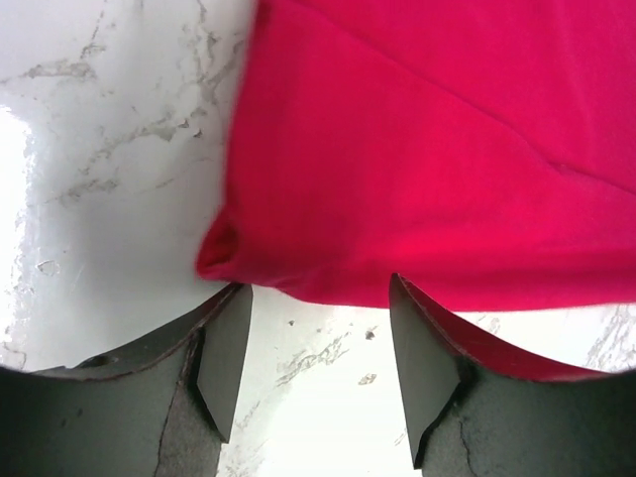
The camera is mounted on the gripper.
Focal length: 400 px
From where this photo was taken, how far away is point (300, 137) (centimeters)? approximately 14.7 cm
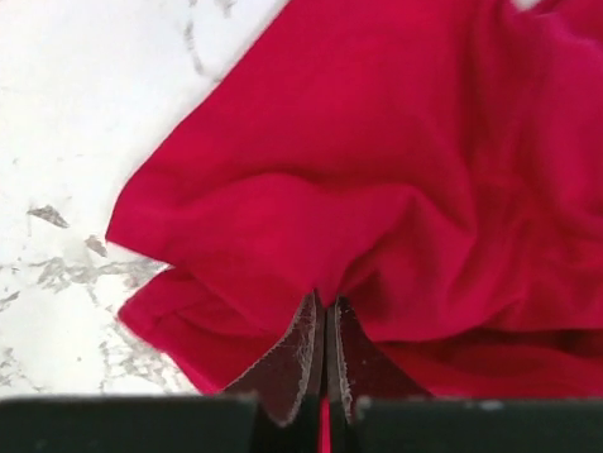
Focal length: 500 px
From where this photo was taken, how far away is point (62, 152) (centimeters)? approximately 18.1 cm
